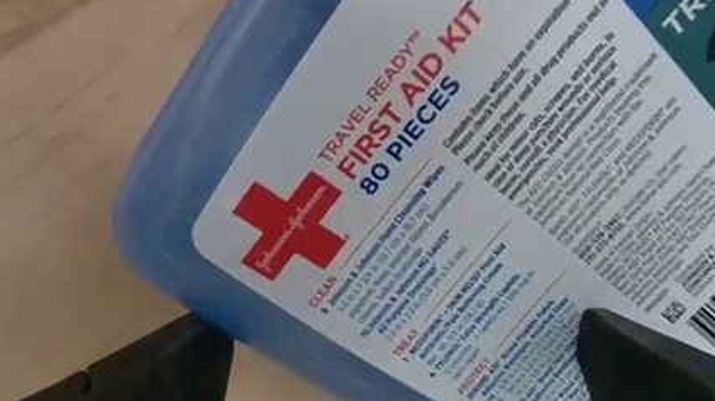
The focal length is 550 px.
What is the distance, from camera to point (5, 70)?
0.354 ft

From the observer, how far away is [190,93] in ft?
0.280

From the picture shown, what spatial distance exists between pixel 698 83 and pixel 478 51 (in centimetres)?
4.0

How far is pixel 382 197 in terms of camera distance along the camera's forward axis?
0.091 metres

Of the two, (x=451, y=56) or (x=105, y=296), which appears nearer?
(x=451, y=56)

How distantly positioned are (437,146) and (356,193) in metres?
0.016

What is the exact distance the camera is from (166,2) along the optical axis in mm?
118

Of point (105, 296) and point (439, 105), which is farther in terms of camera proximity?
point (105, 296)

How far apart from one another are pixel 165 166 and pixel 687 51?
8.7 cm

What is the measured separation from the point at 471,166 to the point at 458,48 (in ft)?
0.063

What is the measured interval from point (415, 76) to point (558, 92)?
0.024 metres

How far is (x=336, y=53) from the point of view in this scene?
0.086 m

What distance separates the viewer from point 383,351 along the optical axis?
95mm

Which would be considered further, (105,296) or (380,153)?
(105,296)

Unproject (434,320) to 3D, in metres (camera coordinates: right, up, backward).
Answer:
(0.014, -0.021, -0.096)

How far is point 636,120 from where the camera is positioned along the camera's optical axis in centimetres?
9.4

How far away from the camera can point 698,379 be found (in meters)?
0.073

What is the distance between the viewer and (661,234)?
10.0cm

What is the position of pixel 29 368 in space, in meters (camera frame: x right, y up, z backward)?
(-0.065, -0.033, -0.107)

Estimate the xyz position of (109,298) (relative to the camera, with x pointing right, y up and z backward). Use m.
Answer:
(-0.051, -0.020, -0.113)

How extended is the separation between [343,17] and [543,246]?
52mm
